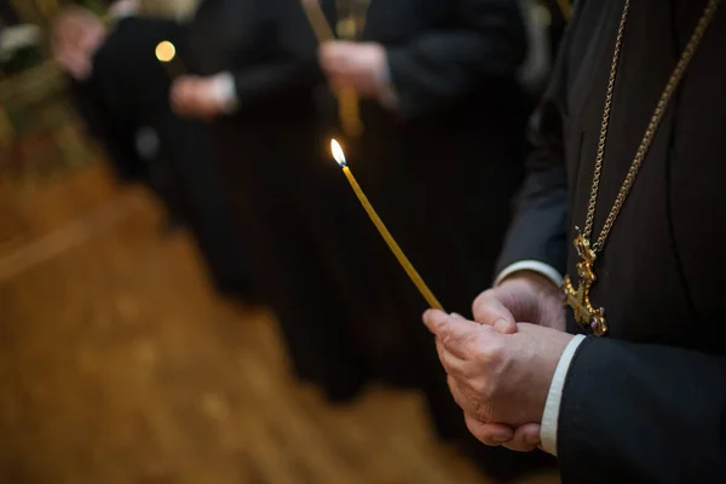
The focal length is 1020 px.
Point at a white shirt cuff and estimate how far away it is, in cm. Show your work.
Position in the image: (557, 397)
Edge pixels: (545, 450), (576, 335)
Span in pixels = √((576 − 545)² + (450 − 335)²) = 119 px
True span ≈ 8.7 cm
Depth = focal length × true span ÷ span in pixels = 1020 × 8.7 ÷ 119 = 74.6 cm
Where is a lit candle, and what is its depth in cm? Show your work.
Position in the image: (385, 230)
Edge pixels: (330, 143), (436, 309)
Span in pixels = √((436 − 330)² + (309 − 143)²) = 197 px
True span ≈ 14.6 cm
Depth = focal length × true span ÷ span in pixels = 1020 × 14.6 ÷ 197 = 75.6 cm
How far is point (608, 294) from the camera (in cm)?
77.3
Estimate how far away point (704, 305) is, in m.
0.721
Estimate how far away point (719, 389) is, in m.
0.716
